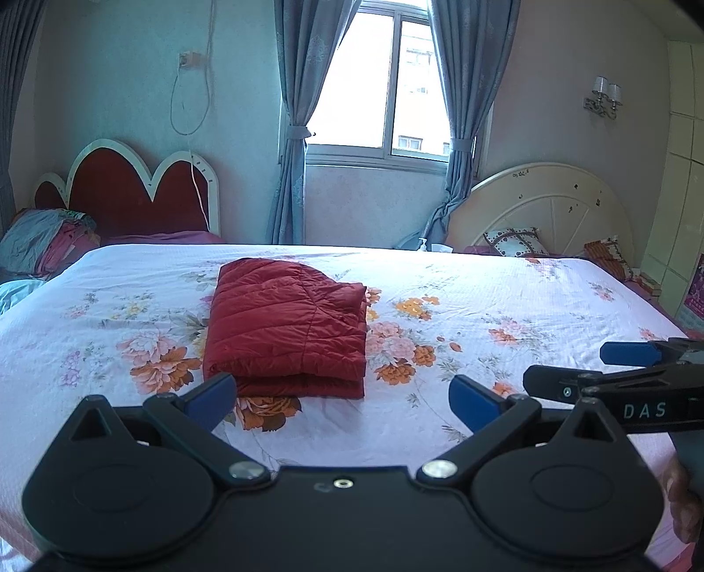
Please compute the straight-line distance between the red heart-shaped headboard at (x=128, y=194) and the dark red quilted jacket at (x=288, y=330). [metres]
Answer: 1.77 m
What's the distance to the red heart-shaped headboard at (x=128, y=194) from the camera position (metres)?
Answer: 1.56 m
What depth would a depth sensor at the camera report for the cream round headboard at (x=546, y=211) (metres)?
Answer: 1.79 m
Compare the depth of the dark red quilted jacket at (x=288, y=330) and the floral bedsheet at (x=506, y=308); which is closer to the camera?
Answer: the dark red quilted jacket
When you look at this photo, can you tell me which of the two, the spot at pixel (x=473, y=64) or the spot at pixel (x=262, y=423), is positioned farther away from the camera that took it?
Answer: the spot at pixel (x=473, y=64)
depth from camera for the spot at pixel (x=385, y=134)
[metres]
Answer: 1.66 m
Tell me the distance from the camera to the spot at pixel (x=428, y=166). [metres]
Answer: 1.71 m
